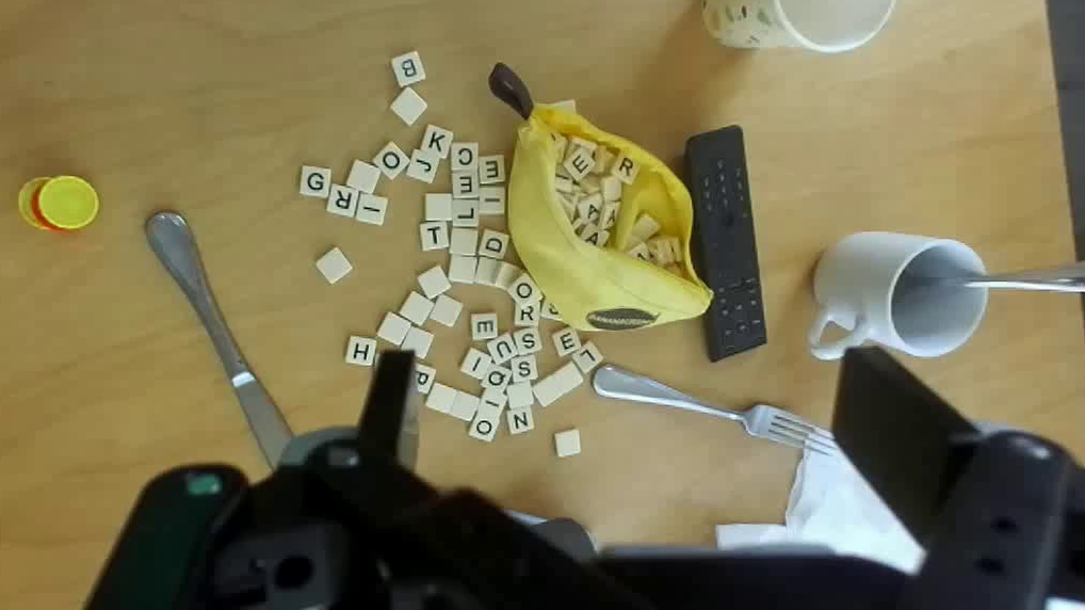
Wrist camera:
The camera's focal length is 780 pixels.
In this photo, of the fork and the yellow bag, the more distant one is the fork.
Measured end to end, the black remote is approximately 170 mm.
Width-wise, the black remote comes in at 48 mm.
